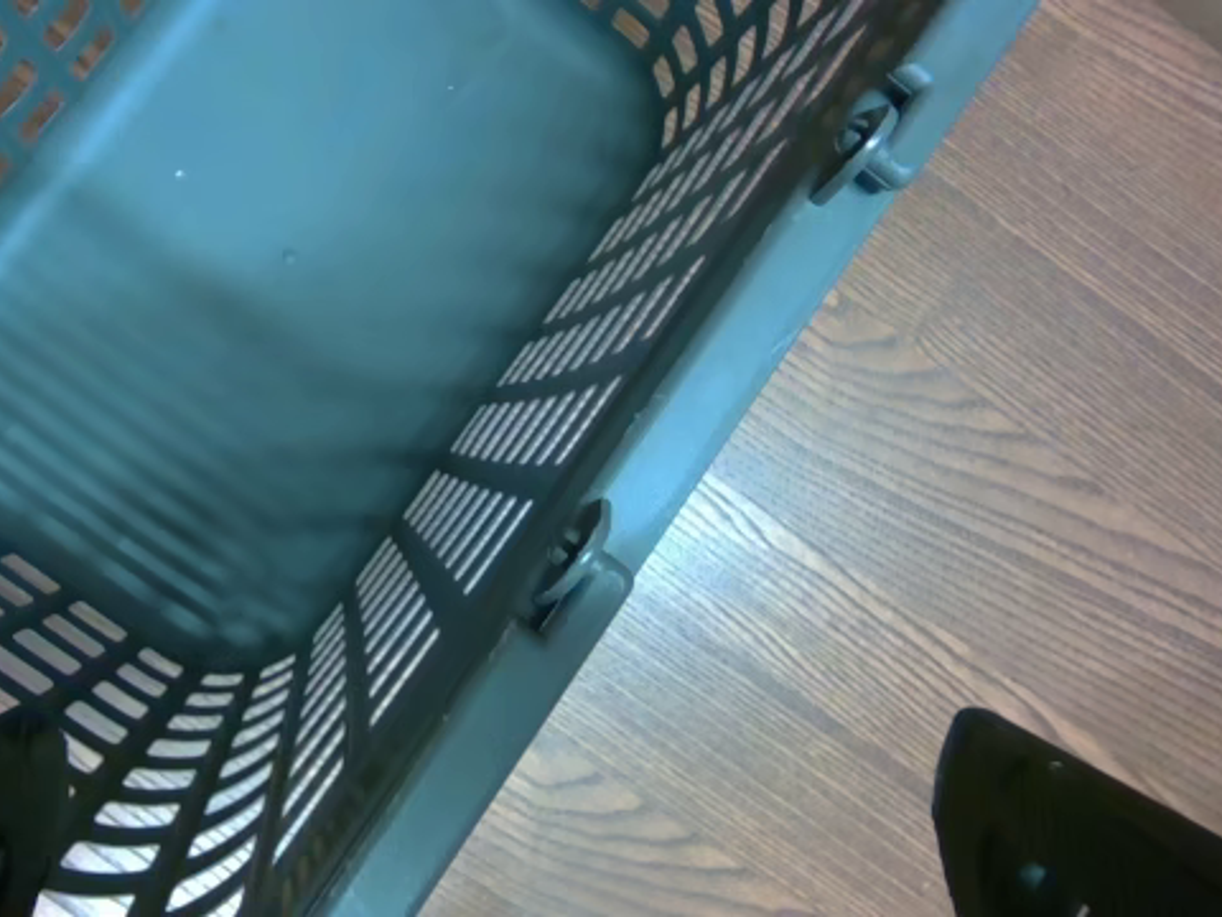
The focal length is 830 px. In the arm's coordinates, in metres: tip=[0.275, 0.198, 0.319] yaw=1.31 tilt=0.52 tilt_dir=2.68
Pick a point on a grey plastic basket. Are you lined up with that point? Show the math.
Grey plastic basket: pixel (240, 319)
Going straight down, the gripper lands at: (440, 634)
Error right in the image ≈ -0.088 m
Error up in the image ≈ 0.119 m
Image right, in the arm's axes = (cos(yaw), sin(yaw)) = (cos(1.31), sin(1.31)) = (0.258, 0.966)
Image up, in the arm's axes = (-sin(yaw), cos(yaw)) = (-0.966, 0.258)
Move = error right * image right + error up * image up = -0.088 * (0.258, 0.966) + 0.119 * (-0.966, 0.258) = (-0.138, -0.054) m
Goal = tip + move = (0.275, 0.198) + (-0.138, -0.054) = (0.137, 0.144) m
Length of the move = sqrt((-0.138)^2 + (-0.054)^2) = 0.148 m
Lined up (within 0.02 m)? 0.148 >= 0.02, so no
